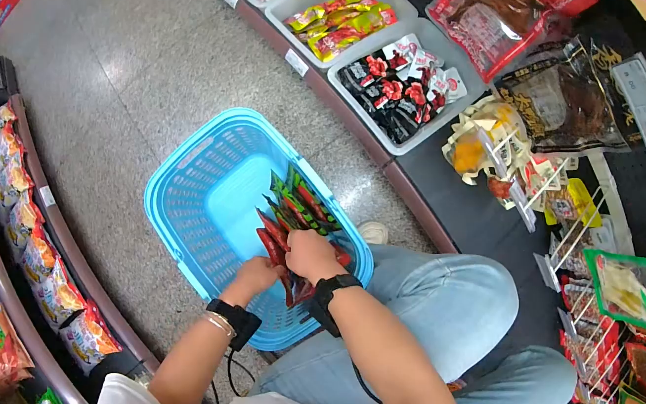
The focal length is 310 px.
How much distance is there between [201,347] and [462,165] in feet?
1.831

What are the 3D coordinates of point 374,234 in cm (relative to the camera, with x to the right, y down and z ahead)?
(13.2, 8.0, 76.9)

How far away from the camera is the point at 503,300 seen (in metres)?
0.316

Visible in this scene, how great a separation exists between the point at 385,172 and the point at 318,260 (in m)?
0.374

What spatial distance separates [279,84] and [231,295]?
2.046ft

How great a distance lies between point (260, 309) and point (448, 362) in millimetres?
448

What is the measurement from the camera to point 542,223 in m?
0.675

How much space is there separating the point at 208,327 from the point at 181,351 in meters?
0.057

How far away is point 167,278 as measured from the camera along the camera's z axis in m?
0.801

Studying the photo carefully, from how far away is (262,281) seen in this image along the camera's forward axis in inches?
19.28

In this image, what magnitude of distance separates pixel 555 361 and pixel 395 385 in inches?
14.62

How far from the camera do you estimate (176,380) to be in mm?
293

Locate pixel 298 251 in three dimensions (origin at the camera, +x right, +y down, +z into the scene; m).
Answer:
(-0.037, 0.076, 0.465)

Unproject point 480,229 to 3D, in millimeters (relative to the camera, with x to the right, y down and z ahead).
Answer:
(413, 62, 724)

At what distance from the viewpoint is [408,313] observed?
1.190 feet

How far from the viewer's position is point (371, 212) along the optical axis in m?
0.834

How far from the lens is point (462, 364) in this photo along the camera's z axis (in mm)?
325

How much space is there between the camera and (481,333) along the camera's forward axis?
1.018 feet
